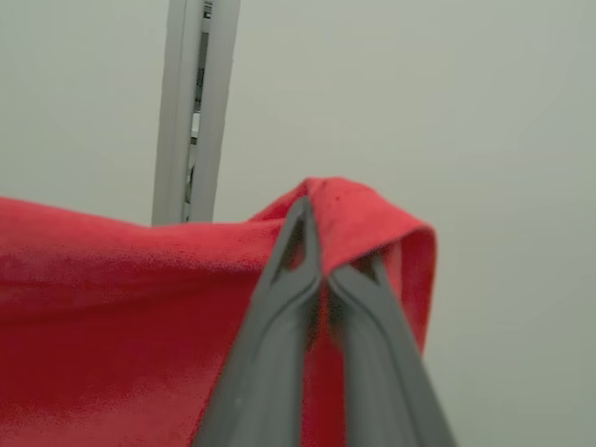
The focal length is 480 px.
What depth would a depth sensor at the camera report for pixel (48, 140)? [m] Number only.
0.599

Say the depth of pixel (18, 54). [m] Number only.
0.569

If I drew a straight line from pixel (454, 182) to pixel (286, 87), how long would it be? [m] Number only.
0.237

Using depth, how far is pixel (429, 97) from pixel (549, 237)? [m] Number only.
0.239

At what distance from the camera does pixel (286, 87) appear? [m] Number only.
0.558

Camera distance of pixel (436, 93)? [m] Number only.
0.545

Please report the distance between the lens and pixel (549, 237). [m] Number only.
0.589

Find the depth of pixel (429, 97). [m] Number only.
0.547

